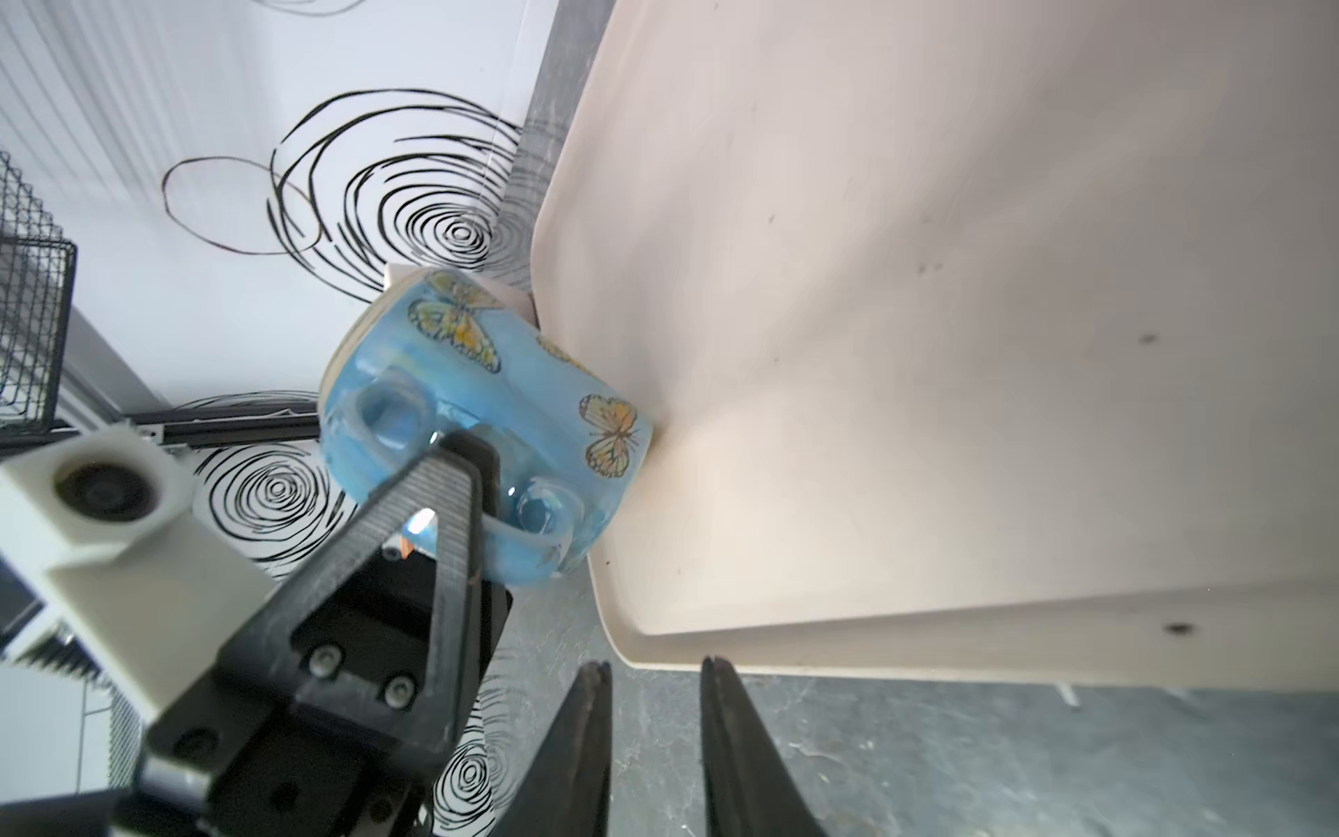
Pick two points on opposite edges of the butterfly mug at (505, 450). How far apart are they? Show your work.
Physical span ≈ 10.8 cm
Edge pixels: (345, 340), (608, 521)
Span in the image = √((608 - 345)² + (521 - 340)²) = 319 px
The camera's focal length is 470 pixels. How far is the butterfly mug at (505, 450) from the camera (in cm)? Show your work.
Depth = focal length × physical span / span in the image = 470 × 10.8 / 319 = 15.9 cm
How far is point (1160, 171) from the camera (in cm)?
8.3
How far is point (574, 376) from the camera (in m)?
0.188
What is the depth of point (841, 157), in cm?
13.5
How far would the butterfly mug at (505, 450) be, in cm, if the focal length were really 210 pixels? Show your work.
Depth = focal length × physical span / span in the image = 210 × 10.8 / 319 = 7.1 cm
